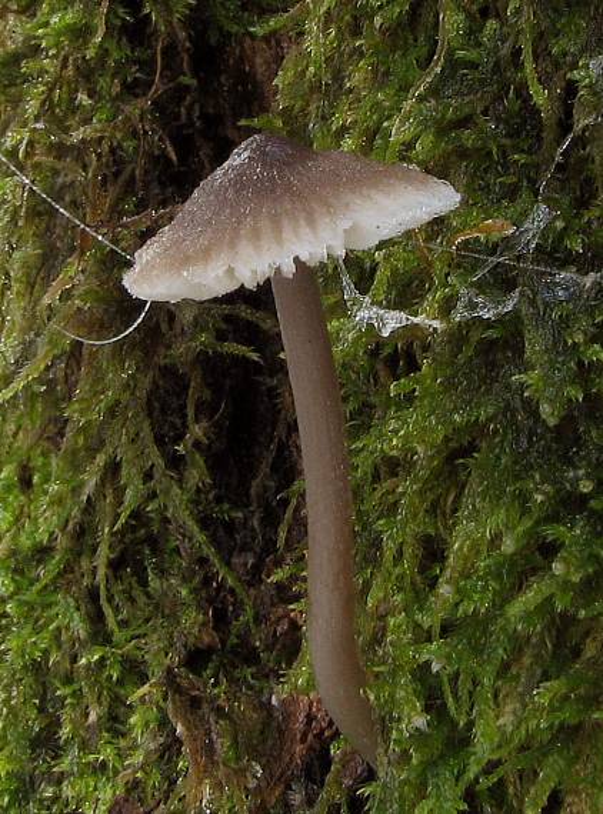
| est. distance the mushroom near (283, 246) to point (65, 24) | 6 cm |
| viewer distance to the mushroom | 11 cm |
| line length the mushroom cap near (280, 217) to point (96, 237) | 5 cm |
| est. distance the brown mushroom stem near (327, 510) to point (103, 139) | 5 cm |
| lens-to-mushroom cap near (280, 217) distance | 11 cm |
